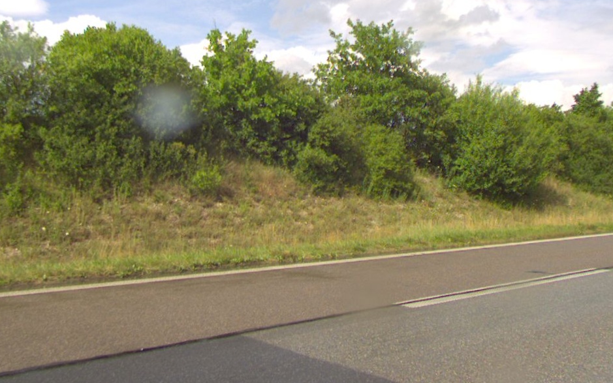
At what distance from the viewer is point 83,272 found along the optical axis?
966 cm

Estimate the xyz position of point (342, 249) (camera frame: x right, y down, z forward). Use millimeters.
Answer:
(716, 1176, 13876)

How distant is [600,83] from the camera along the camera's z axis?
45.5 m

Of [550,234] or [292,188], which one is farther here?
[292,188]

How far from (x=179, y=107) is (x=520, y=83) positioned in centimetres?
1873

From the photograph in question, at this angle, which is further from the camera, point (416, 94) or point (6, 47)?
point (416, 94)

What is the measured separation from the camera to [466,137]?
30996 mm

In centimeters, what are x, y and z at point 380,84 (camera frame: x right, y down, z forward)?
(317, -458, 2920)

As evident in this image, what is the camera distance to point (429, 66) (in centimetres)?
2954

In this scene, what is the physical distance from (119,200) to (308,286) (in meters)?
9.65

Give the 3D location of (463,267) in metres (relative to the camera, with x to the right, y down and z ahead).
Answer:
(2.73, 1.28, 11.85)

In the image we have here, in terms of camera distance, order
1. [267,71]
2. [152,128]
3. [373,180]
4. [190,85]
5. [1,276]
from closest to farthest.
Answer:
1. [1,276]
2. [152,128]
3. [190,85]
4. [267,71]
5. [373,180]

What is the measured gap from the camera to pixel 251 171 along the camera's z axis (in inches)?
867

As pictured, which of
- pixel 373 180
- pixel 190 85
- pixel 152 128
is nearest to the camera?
pixel 152 128

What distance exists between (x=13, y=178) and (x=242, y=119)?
9266 millimetres

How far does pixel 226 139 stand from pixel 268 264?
12.0m

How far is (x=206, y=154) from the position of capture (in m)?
20.3

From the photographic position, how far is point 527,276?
423 inches

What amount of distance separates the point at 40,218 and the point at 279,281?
8.27m

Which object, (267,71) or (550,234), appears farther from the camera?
(267,71)

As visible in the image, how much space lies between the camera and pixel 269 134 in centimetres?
2319

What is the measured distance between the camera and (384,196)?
25.9 metres

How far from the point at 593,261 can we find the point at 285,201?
34.6 ft
